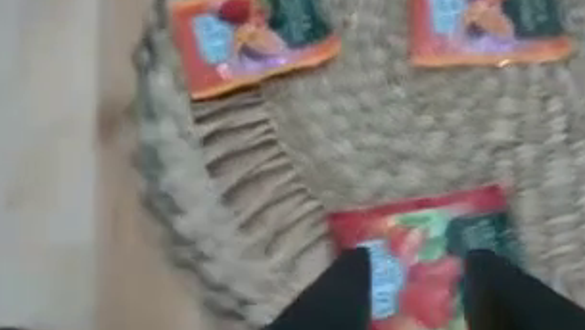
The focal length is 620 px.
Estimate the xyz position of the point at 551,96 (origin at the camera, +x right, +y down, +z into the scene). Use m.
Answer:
(0.120, -0.032, 0.278)

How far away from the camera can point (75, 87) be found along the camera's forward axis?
32.8 centimetres

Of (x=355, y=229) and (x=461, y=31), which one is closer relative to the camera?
(x=355, y=229)

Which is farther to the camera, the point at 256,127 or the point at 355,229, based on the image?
the point at 256,127

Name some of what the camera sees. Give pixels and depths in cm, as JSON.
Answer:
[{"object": "sachet", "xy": [419, 271], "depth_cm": 24.6}]

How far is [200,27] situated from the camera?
31.9 cm

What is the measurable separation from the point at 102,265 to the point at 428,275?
141 mm

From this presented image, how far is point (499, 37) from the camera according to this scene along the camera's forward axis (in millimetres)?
291

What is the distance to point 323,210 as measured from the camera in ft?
0.895

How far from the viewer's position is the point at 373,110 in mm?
291

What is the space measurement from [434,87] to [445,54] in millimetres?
17

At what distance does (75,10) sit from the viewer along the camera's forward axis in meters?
0.352

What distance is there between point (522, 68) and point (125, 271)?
0.202 m

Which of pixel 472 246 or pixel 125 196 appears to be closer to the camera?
pixel 472 246

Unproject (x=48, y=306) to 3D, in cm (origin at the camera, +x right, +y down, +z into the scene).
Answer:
(-10.2, 6.0, 27.9)

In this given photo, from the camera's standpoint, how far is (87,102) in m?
0.324

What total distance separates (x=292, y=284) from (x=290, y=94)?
9.3 centimetres

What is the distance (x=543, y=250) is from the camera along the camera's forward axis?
9.77 inches
